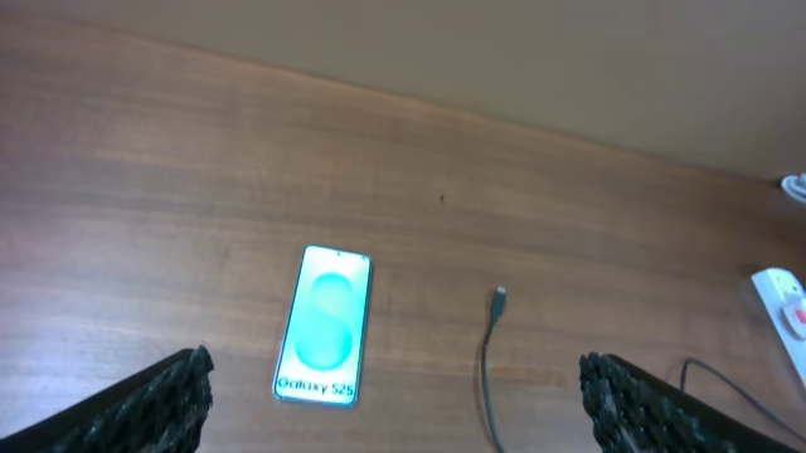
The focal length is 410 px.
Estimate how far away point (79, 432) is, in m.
0.06
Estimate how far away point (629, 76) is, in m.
0.56
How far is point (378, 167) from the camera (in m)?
0.50
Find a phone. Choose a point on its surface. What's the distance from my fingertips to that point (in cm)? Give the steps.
Where the fingertips would meet: pixel (399, 371), depth ~ 9.5 cm
Phone: pixel (317, 375), depth ~ 34.9 cm
Ahead = object depth - fingertip depth = 34.9 - 9.5 = 25.4 cm
Right of the fingertips ~ -7.3 cm
Down from the fingertips ~ 9.3 cm
Straight-line distance = sqrt(ahead**2 + right**2 + down**2) = sqrt(25.4**2 + (-7.3)**2 + 9.3**2) = 28.0 cm
